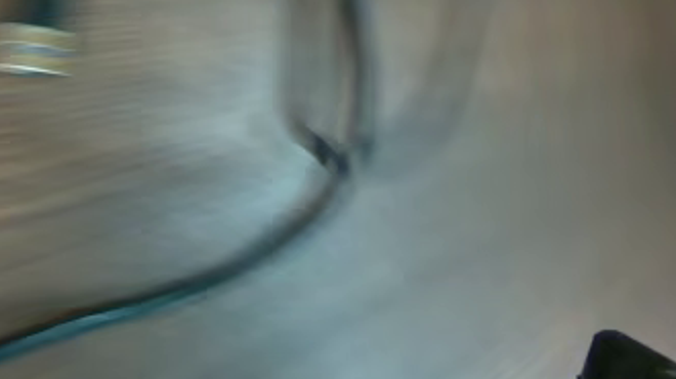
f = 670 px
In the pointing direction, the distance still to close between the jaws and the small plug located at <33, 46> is 10.6 cm.
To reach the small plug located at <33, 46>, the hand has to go left.
